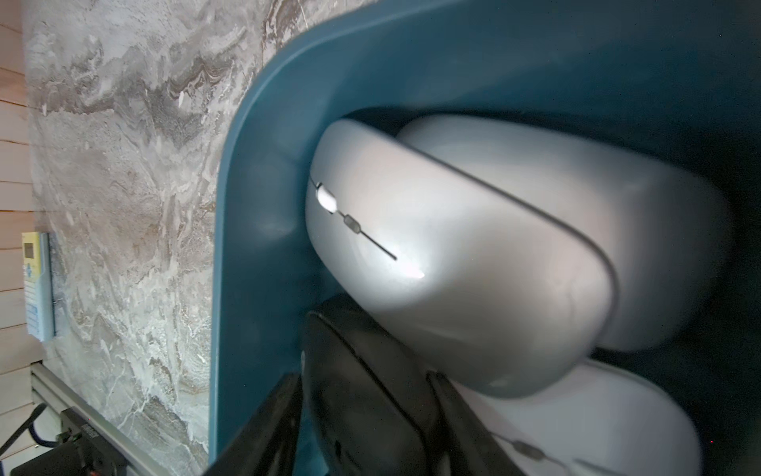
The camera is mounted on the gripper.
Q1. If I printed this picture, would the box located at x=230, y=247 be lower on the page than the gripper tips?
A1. no

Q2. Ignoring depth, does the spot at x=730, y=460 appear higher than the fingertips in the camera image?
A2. no

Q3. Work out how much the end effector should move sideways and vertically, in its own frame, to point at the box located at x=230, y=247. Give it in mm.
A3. left by 53; up by 38

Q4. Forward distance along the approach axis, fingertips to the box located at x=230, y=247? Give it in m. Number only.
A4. 0.027

